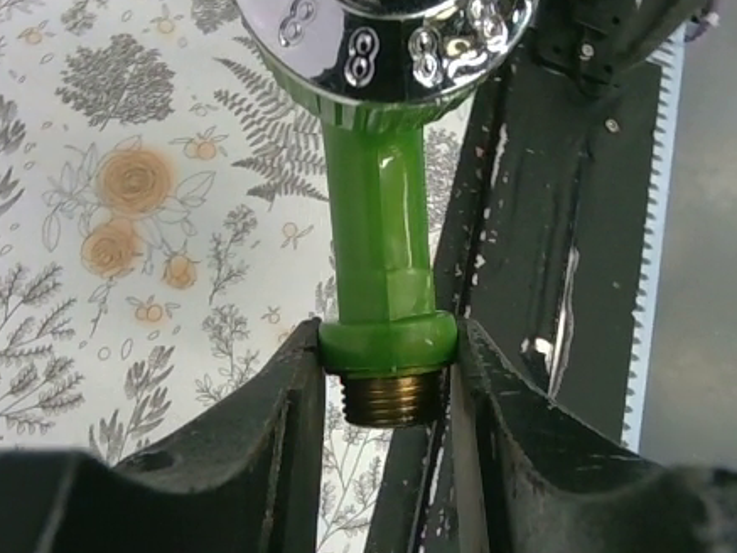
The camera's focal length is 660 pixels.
What's the depth to point (24, 435)?
1) 8.0 cm
2) 21.0 cm
3) 13.0 cm
4) 34.0 cm
Answer:
4
Checking: how far is point (61, 27) from my camera right now?
1) 22.2 cm
2) 64.4 cm
3) 37.8 cm
Answer:
3
I'd like the distance from the camera to point (147, 4).
1) 61.8 cm
2) 39.1 cm
Answer:
2
What depth does the camera see point (113, 29) at?
1) 84.3 cm
2) 38.5 cm
Answer:
2
